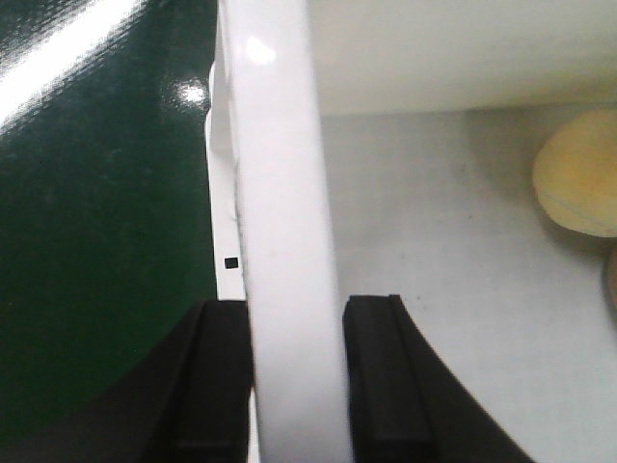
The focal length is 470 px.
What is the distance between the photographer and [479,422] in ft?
0.232

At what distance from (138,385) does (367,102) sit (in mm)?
235

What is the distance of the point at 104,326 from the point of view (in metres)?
0.307

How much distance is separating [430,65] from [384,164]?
108 mm

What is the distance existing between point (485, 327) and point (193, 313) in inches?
10.07

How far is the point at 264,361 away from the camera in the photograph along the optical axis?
8.0 cm

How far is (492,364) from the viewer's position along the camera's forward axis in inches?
11.93

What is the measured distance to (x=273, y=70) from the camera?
0.287 ft

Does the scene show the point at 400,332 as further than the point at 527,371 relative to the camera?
No

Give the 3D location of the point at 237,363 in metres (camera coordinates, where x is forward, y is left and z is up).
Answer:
(0.086, 0.011, -0.027)

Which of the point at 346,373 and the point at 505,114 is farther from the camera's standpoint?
the point at 505,114

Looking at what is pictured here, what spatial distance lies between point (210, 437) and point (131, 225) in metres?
0.266

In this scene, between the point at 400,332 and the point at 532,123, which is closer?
the point at 400,332

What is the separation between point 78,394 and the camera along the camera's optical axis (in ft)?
0.986

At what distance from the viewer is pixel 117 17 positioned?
33.3 cm

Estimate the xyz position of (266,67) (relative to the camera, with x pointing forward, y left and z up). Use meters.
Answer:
(0.087, 0.006, 0.027)

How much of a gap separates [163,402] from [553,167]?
0.938 ft

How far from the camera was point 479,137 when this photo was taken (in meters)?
0.323

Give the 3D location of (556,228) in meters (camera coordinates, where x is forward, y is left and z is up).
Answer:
(0.325, -0.176, -0.010)

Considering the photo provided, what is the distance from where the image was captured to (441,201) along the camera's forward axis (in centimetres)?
31.4

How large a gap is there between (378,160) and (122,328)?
19.7cm
